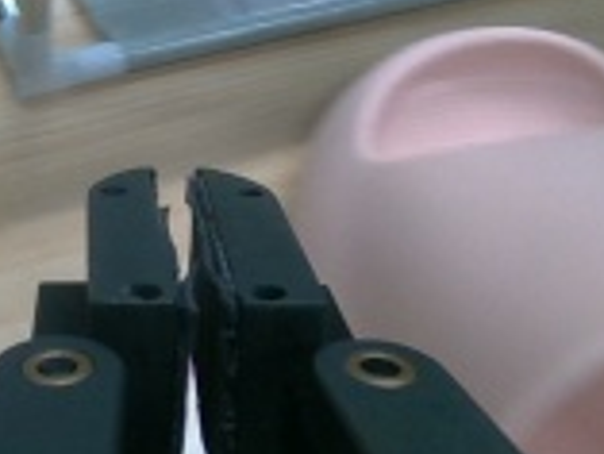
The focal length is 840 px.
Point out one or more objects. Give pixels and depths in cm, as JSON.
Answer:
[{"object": "slippers", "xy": [478, 205], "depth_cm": 19.0}]

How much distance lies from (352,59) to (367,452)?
241 mm

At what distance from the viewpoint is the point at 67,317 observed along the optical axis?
87mm

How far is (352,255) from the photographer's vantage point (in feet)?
0.689

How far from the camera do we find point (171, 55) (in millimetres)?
270

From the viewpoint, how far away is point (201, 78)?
0.895 ft

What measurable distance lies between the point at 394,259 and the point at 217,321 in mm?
118

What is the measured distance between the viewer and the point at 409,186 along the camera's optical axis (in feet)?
0.670

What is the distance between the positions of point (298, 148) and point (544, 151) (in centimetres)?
8.4

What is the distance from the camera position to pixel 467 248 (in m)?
0.183

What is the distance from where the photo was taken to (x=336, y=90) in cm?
28.5

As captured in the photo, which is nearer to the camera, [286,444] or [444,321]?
[286,444]

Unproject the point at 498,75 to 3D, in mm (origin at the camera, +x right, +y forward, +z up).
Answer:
(54, 260, 44)

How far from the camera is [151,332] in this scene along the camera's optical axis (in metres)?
0.078

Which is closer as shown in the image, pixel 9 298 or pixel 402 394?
pixel 402 394

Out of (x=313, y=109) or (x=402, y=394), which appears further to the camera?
(x=313, y=109)

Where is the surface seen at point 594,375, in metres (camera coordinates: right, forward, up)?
(0.048, 0.153, -0.025)
